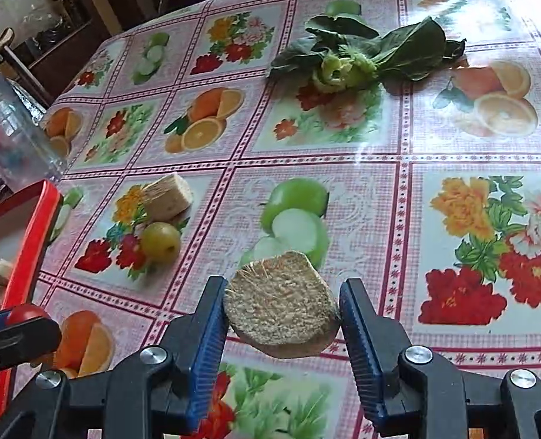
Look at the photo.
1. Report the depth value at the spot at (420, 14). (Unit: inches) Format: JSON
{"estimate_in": 11.4}
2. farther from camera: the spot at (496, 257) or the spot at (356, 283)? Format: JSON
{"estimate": "spot at (496, 257)"}
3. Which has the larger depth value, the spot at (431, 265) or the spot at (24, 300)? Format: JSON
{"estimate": "spot at (24, 300)"}
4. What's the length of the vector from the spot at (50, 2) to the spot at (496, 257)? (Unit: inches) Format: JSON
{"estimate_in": 72.8}
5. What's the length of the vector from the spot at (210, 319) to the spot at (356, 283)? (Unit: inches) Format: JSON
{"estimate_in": 1.9}
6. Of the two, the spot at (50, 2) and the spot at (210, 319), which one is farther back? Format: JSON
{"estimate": "spot at (50, 2)"}
